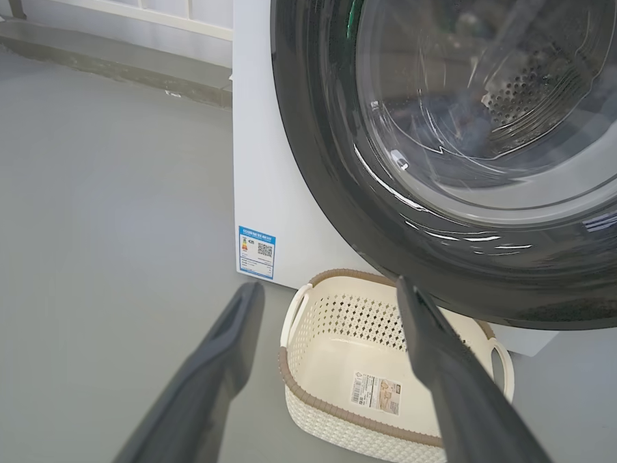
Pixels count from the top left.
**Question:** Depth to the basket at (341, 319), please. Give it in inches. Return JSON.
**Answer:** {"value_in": 22}

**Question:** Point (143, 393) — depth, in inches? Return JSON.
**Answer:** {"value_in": 18}

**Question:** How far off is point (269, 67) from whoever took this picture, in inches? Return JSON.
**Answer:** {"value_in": 15}

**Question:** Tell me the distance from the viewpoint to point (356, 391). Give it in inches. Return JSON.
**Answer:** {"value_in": 20}

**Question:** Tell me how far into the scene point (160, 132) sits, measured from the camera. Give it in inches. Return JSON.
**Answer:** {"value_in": 41}

